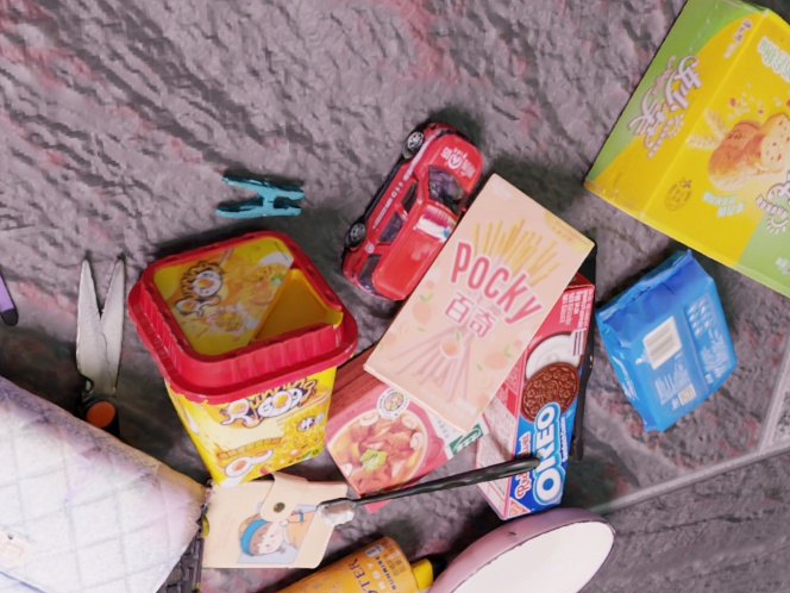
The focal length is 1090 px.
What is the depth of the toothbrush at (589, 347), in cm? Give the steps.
Edge pixels: (590, 234), (579, 461)
Physical span across the line of sight ≈ 18.1 cm
Span in pixels = sqrt((590 - 579)^2 + (461 - 234)^2) = 227 px
Depth = focal length * physical span / span in pixels = 1090 * 18.1 / 227 = 86.9 cm
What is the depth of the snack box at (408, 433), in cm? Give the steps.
Edge pixels: (339, 369), (460, 451)
Physical span across the line of sight ≈ 10.8 cm
Span in pixels = sqrt((460 - 339)^2 + (451 - 369)^2) = 146 px
Depth = focal length * physical span / span in pixels = 1090 * 10.8 / 146 = 80.6 cm
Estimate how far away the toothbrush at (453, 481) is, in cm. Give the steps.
Edge pixels: (320, 512), (539, 463)
Physical span across the line of sight ≈ 16.5 cm
Span in pixels = sqrt((539 - 320)^2 + (512 - 463)^2) = 224 px
Depth = focal length * physical span / span in pixels = 1090 * 16.5 / 224 = 80.3 cm
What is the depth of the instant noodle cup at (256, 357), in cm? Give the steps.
Edge pixels: (208, 244), (312, 458)
Physical span across the line of sight ≈ 14.7 cm
Span in pixels = sqrt((312 - 208)^2 + (458 - 244)^2) = 238 px
Depth = focal length * physical span / span in pixels = 1090 * 14.7 / 238 = 67.3 cm
